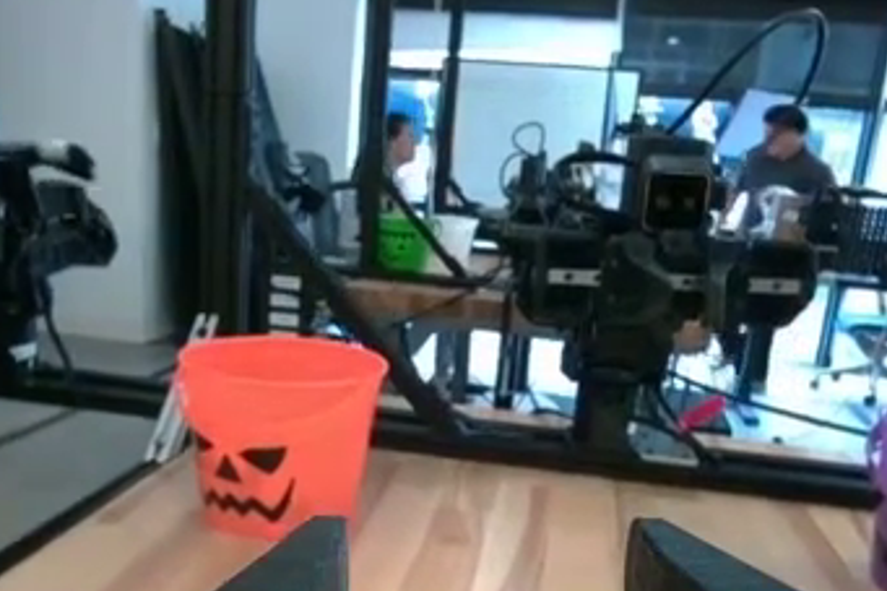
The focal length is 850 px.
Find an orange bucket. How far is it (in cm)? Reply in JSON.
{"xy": [274, 389], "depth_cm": 53.8}
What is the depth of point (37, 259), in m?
0.832
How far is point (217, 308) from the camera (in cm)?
78.4
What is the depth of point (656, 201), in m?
0.596
